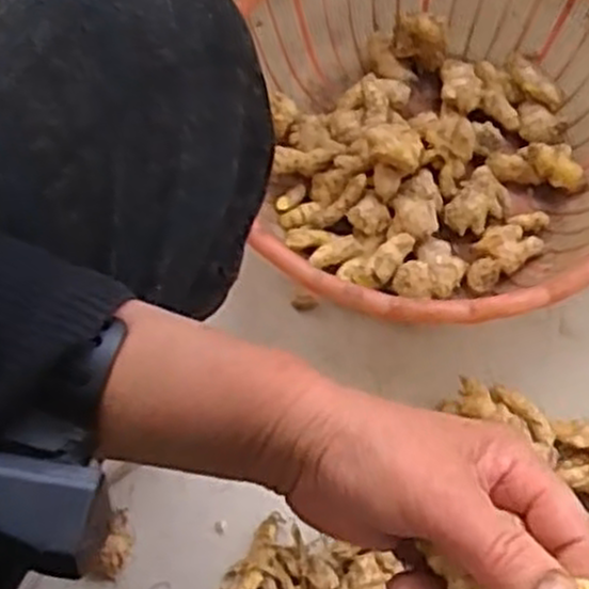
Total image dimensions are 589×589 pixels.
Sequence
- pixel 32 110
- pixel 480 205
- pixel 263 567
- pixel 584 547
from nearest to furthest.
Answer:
pixel 584 547, pixel 32 110, pixel 263 567, pixel 480 205

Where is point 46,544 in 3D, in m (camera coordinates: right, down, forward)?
(-0.080, 0.080, 0.276)

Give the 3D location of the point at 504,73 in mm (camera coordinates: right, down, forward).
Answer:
(189, -199, 743)

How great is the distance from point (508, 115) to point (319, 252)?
21.6cm

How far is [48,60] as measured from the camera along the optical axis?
344 millimetres

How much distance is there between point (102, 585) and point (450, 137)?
45.2 centimetres

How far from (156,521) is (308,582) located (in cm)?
12.4

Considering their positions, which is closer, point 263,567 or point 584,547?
point 584,547

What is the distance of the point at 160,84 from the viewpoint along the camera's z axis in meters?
0.353

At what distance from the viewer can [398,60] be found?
752 millimetres

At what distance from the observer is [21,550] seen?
27.8 centimetres

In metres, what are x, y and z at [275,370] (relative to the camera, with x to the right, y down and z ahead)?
(-0.006, 0.027, 0.298)

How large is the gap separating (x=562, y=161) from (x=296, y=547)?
1.259ft

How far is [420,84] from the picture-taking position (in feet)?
2.498

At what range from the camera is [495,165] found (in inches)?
28.15

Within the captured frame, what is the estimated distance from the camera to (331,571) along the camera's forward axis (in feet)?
1.968

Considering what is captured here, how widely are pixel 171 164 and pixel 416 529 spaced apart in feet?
0.605

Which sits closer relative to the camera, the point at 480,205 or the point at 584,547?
the point at 584,547

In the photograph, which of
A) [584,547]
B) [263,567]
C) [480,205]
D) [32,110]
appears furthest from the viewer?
[480,205]

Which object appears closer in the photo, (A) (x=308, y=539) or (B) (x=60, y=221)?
(B) (x=60, y=221)

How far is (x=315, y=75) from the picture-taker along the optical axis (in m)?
0.770

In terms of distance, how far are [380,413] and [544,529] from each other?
68 millimetres

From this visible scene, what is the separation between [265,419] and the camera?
0.293m
